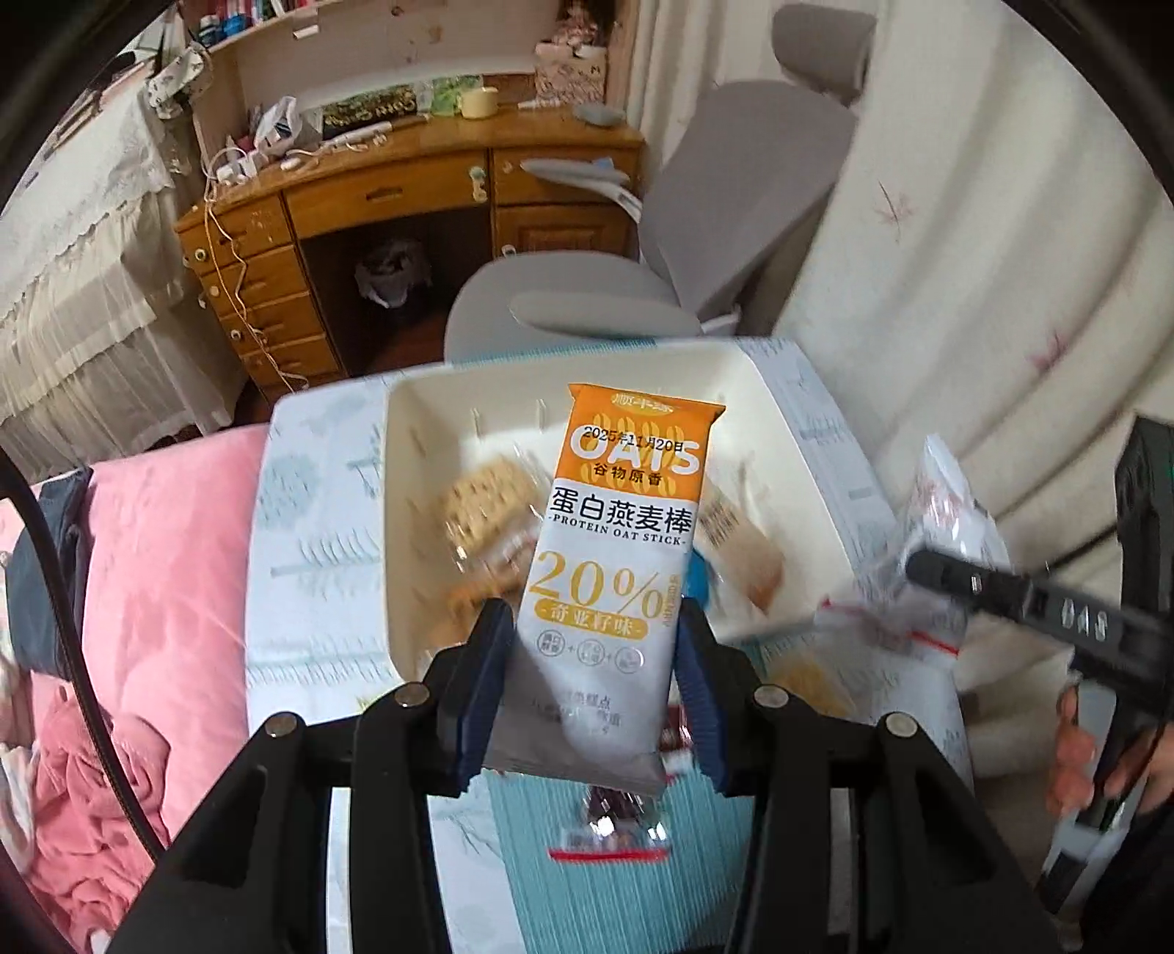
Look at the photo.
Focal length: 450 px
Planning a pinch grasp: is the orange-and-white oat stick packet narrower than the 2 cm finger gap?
No.
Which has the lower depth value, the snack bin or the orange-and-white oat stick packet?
orange-and-white oat stick packet
